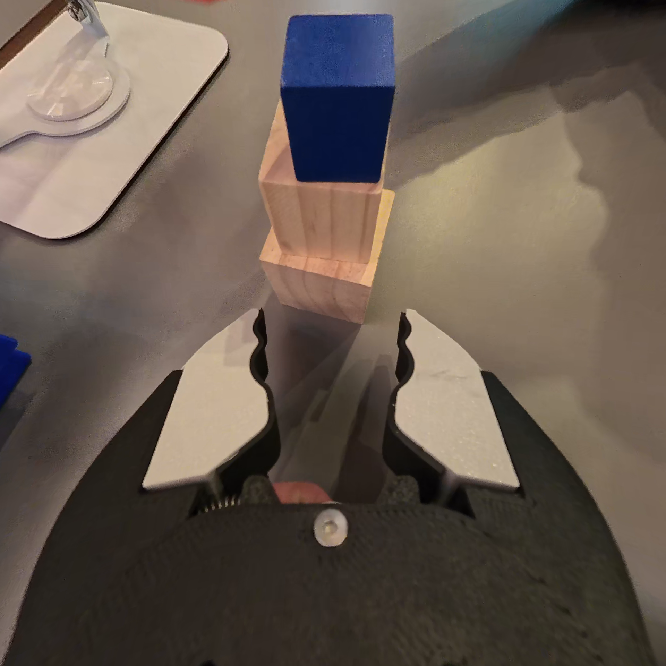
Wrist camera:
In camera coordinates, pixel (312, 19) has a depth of 6.7 centimetres.
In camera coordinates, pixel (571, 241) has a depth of 17.7 centimetres.
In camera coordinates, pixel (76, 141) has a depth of 20.7 centimetres.
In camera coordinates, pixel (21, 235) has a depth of 18.7 centimetres.
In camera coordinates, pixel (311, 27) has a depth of 6.6 centimetres.
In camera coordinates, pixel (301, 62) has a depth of 6.3 centimetres.
